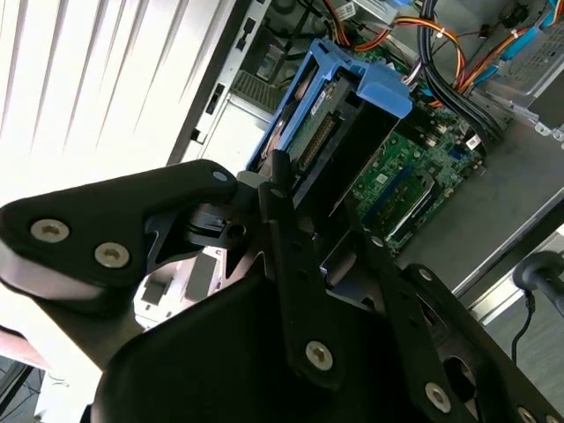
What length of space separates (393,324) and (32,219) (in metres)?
0.081

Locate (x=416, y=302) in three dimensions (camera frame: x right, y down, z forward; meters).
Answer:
(0.037, 0.025, 0.094)

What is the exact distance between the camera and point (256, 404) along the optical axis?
0.060 m

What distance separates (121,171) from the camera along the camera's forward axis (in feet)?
1.635

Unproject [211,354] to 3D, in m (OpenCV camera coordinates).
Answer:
(-0.013, 0.027, 0.064)

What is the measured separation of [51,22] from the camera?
15.81 inches

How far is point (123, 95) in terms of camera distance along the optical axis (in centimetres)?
44.4

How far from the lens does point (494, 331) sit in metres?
1.930

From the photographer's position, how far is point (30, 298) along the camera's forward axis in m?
0.065

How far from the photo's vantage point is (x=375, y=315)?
0.091 meters

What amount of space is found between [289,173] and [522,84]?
0.306 metres

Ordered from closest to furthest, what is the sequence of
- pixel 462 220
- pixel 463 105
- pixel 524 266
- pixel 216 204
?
pixel 216 204 → pixel 463 105 → pixel 462 220 → pixel 524 266

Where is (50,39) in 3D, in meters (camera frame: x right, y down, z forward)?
(-0.275, -0.203, 0.411)

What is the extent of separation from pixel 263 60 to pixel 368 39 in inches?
6.35

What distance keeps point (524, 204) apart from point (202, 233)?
393mm

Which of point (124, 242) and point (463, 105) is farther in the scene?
point (463, 105)

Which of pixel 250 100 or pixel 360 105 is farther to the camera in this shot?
pixel 250 100

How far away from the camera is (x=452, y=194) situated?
0.491 meters

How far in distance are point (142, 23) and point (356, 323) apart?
0.439m

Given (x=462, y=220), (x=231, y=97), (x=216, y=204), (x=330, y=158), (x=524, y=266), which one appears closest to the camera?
(x=216, y=204)

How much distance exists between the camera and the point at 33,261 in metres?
0.062

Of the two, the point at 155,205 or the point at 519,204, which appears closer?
the point at 155,205
